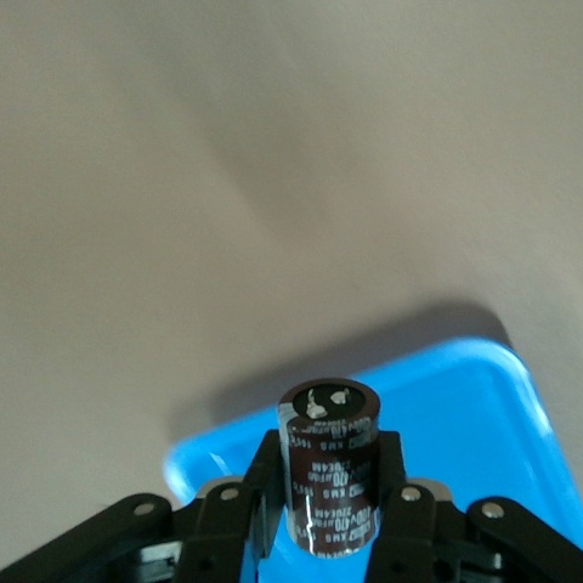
Jaw opening for the dark brown capacitor? Round it. Spell it out.
Answer: three centimetres
The dark brown capacitor — how long is it? Round it. Spell it out.
Answer: five centimetres
Report the depth value at the dark brown capacitor. Round it. Spell it out.
Answer: thirteen centimetres
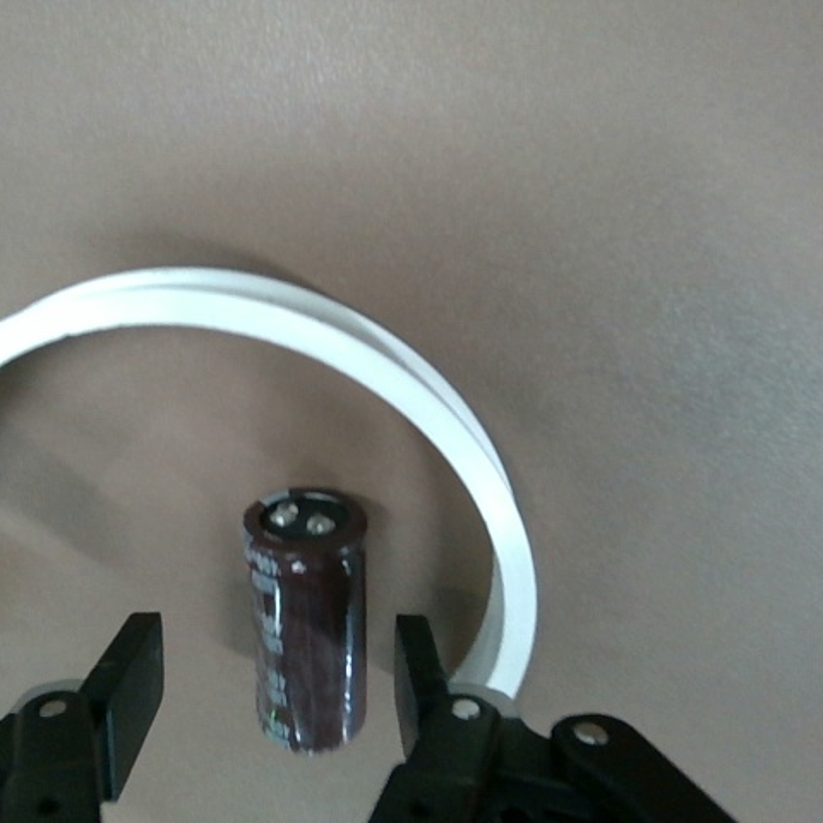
Jaw opening for the dark cylindrical capacitor? Round it. Spell it out.
Answer: three centimetres
The dark cylindrical capacitor — how long is it? Round it. Spell it out.
Answer: seven centimetres
Report the depth value at the dark cylindrical capacitor. Round it. Spell it out.
Answer: fifteen centimetres
